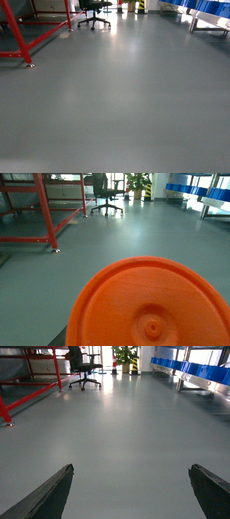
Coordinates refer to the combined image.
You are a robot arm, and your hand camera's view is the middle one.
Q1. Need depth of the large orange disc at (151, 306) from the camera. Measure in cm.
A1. 8.0 cm.

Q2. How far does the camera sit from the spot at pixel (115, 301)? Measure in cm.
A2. 8.3 cm.

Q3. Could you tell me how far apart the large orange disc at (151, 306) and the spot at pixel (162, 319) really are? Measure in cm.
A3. 0.9 cm.

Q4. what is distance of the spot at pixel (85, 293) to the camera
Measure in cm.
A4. 8.6 cm.

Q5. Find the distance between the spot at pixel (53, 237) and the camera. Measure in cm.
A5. 133.9 cm.

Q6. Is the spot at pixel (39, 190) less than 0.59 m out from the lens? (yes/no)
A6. No.

